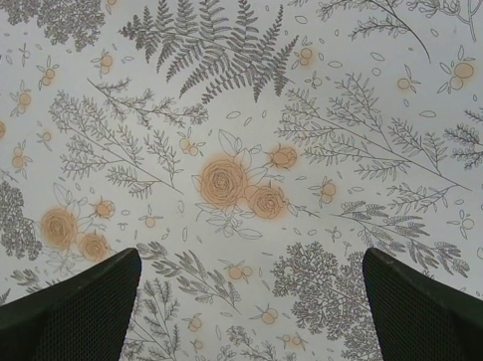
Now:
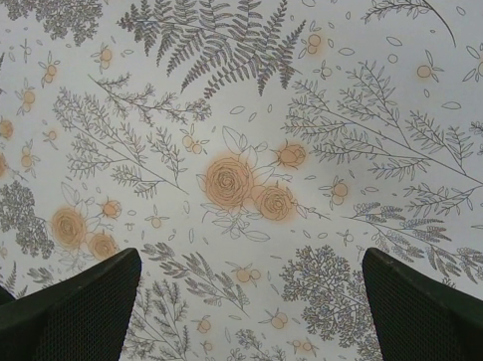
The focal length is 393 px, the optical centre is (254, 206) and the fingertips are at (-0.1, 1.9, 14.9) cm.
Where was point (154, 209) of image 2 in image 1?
[148, 209]
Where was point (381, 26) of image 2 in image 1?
[366, 43]
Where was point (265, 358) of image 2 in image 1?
[255, 354]
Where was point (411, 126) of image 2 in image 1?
[393, 132]
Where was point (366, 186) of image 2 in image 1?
[353, 186]
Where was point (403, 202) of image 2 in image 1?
[386, 200]
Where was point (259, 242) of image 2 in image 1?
[251, 239]
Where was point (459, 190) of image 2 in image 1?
[435, 189]
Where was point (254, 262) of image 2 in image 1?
[246, 259]
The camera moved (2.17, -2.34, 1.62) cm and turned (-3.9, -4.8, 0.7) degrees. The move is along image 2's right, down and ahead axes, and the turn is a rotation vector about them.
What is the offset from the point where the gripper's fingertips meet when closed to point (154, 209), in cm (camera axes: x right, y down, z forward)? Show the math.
Same point in image 1: (148, 209)
Lens distortion: small
Without the rotation = (148, 209) rotated by (3.9, 4.8, -0.7) degrees = (182, 183)
Shift in x = 182 - 154 = 28 px
Pixels from centre = 182 - 254 = -72 px
Depth = (focal length * move right - pixels from centre * move ahead) / shift = (393 * 2.17 - (-72) * 1.62) / 28 = (852.81 - (-116.64)) / 28 = 969.45 / 28 = 34.6 cm
Right of the camera = (x - centre x) * depth / focal length = (154 - 254) * 34.6 / 393 = -8.8 cm
Down from the camera = (y - centre y) * depth / focal length = (209 - 206) * 34.6 / 393 = 0.3 cm
Offset = (right, down, depth) - fingertips = (-8.8, 0.3, 34.6) - (-0.1, 1.9, 14.9) = (-8.7, -1.6, 19.7) cm
Would closing now pinch that exact spot? no
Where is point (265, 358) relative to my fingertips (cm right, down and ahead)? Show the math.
Same point in image 1: (255, 354)
Lens distortion: small
Without the rotation = (255, 354) rotated by (3.9, 4.8, -0.7) degrees = (289, 324)
Shift in y = 324 - 358 = -34 px
Pixels from centre = 324 - 206 = 118 px
Depth = (focal length * move down - pixels from centre * move ahead) / shift = (393 * (-2.34) - 118 * 1.62) / (-34) = (-919.62 - 191.16) / (-34) = -1110.78 / (-34) = 32.7 cm
Right of the camera = (x - centre x) * depth / focal length = (265 - 254) * 32.7 / 393 = 0.9 cm
Down from the camera = (y - centre y) * depth / focal length = (358 - 206) * 32.7 / 393 = 12.6 cm
Offset = (right, down, depth) - fingertips = (0.9, 12.6, 32.7) - (-0.1, 1.9, 14.9) = (1.0, 10.7, 17.8) cm
Would closing now pinch that exact spot? no
